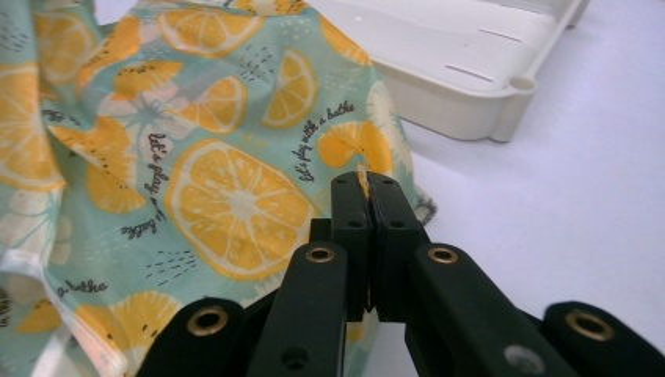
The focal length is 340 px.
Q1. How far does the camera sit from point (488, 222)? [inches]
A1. Somewhere near 6.8in.

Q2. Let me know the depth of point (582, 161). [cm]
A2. Somewhere near 19.3cm.

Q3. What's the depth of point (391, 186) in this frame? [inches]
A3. Roughly 3.8in from the viewpoint.

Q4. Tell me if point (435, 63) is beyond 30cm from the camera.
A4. no

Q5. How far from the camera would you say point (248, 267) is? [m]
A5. Its depth is about 0.144m.

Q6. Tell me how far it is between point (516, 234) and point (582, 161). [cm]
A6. Approximately 7.0cm.

